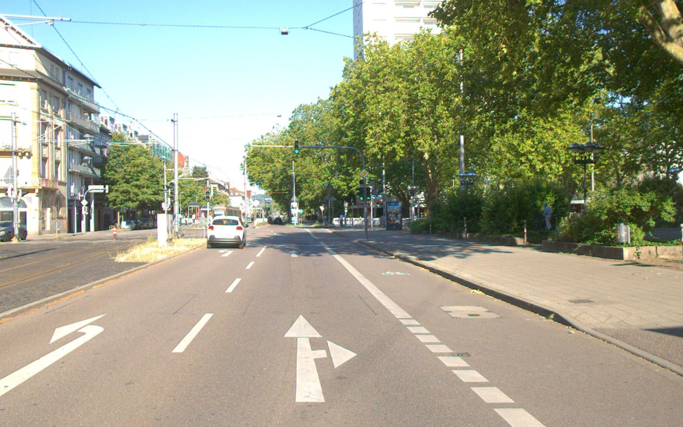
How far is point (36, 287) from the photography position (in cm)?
1455

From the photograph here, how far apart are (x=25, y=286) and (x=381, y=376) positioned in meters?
10.8

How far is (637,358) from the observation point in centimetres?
773

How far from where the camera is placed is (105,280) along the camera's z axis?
15473mm

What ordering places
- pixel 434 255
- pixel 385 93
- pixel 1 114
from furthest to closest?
pixel 1 114, pixel 385 93, pixel 434 255

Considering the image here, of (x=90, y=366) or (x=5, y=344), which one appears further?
(x=5, y=344)

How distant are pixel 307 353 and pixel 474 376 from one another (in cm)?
203

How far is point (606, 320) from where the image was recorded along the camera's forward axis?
32.4 feet

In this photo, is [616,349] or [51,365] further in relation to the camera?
[616,349]

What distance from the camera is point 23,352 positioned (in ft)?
25.0

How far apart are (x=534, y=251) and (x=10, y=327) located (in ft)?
61.6

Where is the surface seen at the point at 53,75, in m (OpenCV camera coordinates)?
(-32.30, -14.73, 73.37)

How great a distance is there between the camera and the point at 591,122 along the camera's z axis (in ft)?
247

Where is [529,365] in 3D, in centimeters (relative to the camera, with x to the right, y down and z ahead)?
(207, 159, 728)

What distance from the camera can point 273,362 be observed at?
7232 mm

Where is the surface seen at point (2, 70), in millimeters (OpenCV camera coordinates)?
(-34532, -13897, 66659)

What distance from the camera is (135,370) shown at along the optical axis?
6.80m

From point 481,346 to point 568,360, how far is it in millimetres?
1185

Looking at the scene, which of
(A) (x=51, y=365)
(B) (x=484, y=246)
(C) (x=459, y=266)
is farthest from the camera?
(B) (x=484, y=246)

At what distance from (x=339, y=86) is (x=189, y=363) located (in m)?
51.2

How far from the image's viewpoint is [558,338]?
895cm

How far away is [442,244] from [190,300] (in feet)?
70.1

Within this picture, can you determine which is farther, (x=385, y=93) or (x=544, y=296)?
(x=385, y=93)
